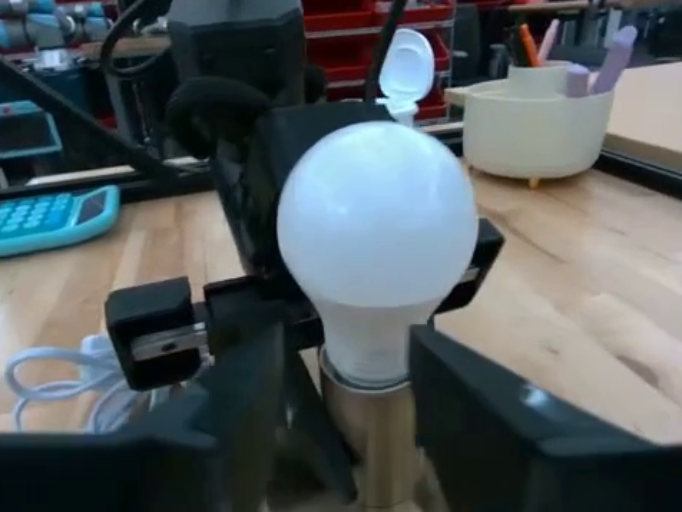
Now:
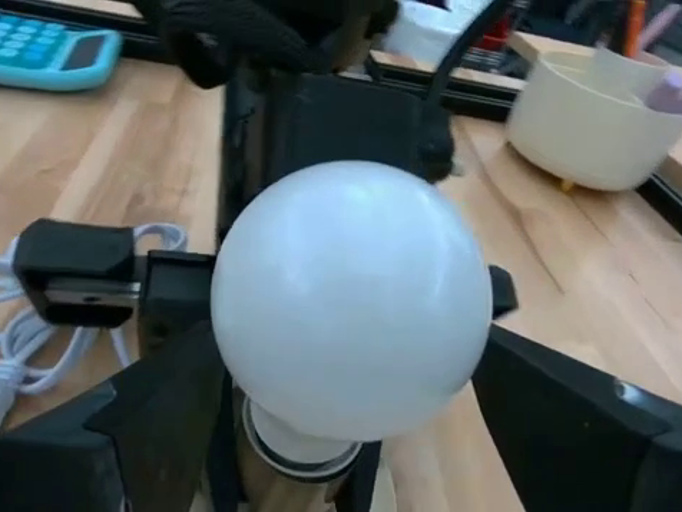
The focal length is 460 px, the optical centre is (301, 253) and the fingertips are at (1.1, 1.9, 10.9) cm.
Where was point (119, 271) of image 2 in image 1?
[185, 310]
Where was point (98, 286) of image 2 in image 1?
[170, 334]
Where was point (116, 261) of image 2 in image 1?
[182, 299]
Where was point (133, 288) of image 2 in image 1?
[198, 327]
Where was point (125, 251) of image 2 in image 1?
[186, 294]
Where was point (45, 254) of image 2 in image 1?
[128, 308]
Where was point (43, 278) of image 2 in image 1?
[127, 340]
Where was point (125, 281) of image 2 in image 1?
[190, 324]
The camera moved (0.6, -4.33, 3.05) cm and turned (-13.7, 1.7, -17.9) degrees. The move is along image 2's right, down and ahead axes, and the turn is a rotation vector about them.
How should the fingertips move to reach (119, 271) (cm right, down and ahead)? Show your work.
In image 1: (185, 310)
Lens distortion: small
With the camera's turn undone = (185, 310) rotated by (13.7, -1.7, 17.9) degrees = (175, 160)
Shift in y = 160 - 271 = -111 px
Pixels from centre = 160 - 253 = -93 px
Depth = (focal length * move down - pixels from centre * move ahead) / shift = (460 * (-4.33) - (-93) * 3.05) / (-111) = (-1991.8 - (-283.65)) / (-111) = -1708.15 / (-111) = 15.4 cm
Right of the camera = (x - centre x) * depth / focal length = (119 - 301) * 15.4 / 460 = -6.1 cm
Down from the camera = (y - centre y) * depth / focal length = (271 - 253) * 15.4 / 460 = 0.6 cm
From the fingertips = (right, down, depth) - fingertips = (-6.1, 0.6, 15.4) - (1.1, 1.9, 10.9) = (-7.2, -1.3, 4.5) cm
Would the fingertips close on that exact spot? no
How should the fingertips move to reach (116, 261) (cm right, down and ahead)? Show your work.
In image 1: (182, 299)
Lens distortion: small
With the camera's turn undone = (182, 299) rotated by (13.7, -1.7, 17.9) degrees = (174, 148)
Shift in y = 148 - 261 = -113 px
Pixels from centre = 148 - 253 = -105 px
Depth = (focal length * move down - pixels from centre * move ahead) / shift = (460 * (-4.33) - (-105) * 3.05) / (-113) = (-1991.8 - (-320.25)) / (-113) = -1671.55 / (-113) = 14.8 cm
Right of the camera = (x - centre x) * depth / focal length = (116 - 301) * 14.8 / 460 = -6.0 cm
Down from the camera = (y - centre y) * depth / focal length = (261 - 253) * 14.8 / 460 = 0.3 cm
From the fingertips = (right, down, depth) - fingertips = (-6.0, 0.3, 14.8) - (1.1, 1.9, 10.9) = (-7.1, -1.6, 3.9) cm
Would the fingertips close on that exact spot? no
